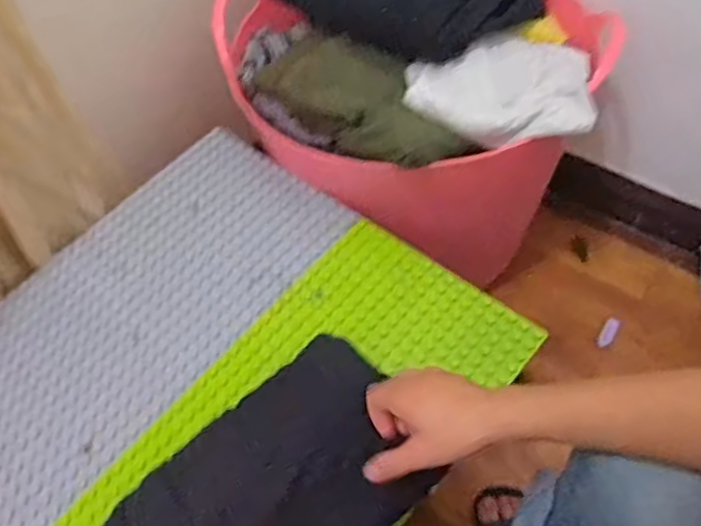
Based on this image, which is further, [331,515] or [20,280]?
[20,280]

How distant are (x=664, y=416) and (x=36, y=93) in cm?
63.4

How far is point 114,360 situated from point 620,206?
0.798 m

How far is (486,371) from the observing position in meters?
0.622

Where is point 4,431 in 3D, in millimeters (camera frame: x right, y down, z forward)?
(-346, 170, 645)

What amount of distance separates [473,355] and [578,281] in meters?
0.455

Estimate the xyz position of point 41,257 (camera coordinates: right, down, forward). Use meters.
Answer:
(-0.352, -0.005, 0.749)

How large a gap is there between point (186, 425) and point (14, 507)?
17.1 cm

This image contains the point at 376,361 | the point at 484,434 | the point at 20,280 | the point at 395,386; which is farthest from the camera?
the point at 20,280

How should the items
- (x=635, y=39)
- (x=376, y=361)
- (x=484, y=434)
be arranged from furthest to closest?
(x=635, y=39) → (x=376, y=361) → (x=484, y=434)

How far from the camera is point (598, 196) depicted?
1.037 meters

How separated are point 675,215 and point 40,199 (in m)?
0.887

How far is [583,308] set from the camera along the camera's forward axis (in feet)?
3.269

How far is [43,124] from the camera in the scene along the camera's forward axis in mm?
684

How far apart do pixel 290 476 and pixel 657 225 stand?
29.44 inches

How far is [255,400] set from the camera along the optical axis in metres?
0.563

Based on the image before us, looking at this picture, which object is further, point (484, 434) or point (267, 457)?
point (267, 457)

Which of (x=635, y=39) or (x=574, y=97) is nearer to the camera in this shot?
(x=574, y=97)

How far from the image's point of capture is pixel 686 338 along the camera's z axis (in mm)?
951

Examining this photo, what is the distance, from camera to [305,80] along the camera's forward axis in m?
0.766

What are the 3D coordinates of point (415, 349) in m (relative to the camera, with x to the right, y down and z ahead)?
(0.066, 0.089, 0.643)

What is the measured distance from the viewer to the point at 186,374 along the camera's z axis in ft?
2.168

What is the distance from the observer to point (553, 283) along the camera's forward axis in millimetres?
1009
